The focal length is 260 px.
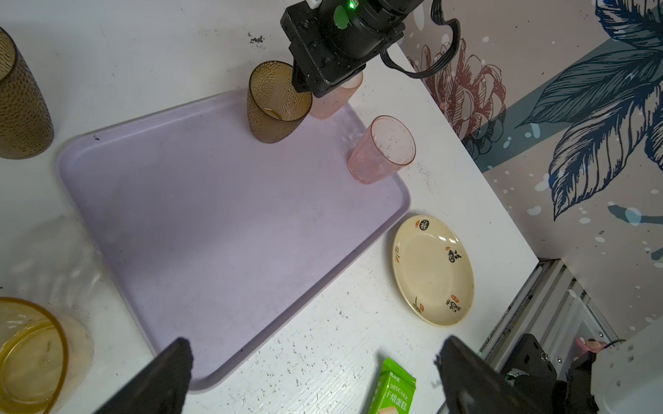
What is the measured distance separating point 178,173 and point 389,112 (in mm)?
377

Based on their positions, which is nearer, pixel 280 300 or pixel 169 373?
pixel 169 373

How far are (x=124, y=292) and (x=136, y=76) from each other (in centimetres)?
24.4

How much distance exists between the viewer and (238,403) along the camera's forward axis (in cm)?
25.5

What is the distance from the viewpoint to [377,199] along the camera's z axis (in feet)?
1.357

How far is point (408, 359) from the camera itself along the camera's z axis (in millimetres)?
352

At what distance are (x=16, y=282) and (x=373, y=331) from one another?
0.358 meters

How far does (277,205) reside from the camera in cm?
33.6

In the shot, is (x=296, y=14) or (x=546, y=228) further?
(x=546, y=228)

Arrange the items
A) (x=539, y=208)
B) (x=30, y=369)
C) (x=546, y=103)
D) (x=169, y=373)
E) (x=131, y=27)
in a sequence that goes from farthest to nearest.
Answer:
(x=539, y=208) > (x=546, y=103) > (x=131, y=27) > (x=30, y=369) > (x=169, y=373)

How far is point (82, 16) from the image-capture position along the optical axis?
30.3cm

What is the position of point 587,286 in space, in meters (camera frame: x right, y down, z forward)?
(0.512, 0.148, 0.568)

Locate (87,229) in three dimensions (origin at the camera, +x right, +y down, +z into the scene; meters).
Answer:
(-0.235, 0.020, 0.238)

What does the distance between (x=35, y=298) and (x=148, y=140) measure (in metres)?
0.172

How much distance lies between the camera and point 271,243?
0.317 meters

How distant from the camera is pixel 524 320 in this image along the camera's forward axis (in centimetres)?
47.2

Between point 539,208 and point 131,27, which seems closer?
point 131,27

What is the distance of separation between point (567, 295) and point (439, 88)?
0.477m

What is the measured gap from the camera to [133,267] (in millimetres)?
247

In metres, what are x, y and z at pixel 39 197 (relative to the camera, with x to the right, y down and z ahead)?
(-0.279, -0.008, 0.233)

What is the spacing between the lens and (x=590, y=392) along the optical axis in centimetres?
30.0

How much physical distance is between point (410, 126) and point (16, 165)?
54.5 centimetres

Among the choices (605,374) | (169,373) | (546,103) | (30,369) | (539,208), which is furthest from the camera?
(539,208)
